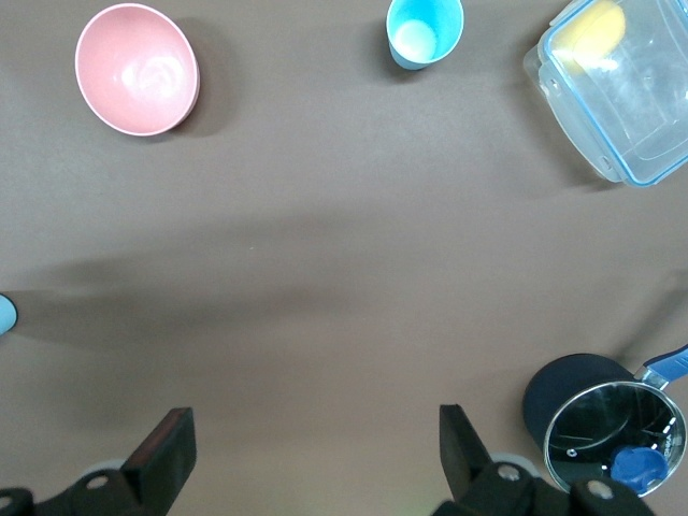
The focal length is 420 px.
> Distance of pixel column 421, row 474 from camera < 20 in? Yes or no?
No.
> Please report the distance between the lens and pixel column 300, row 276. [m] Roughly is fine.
Approx. 0.56 m.
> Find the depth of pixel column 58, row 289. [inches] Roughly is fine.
Approx. 22 in.
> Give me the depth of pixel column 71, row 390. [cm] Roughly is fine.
Approx. 61 cm.
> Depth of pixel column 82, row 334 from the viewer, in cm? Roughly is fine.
Approx. 59 cm.
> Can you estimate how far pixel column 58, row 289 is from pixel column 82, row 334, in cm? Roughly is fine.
Approx. 7 cm.
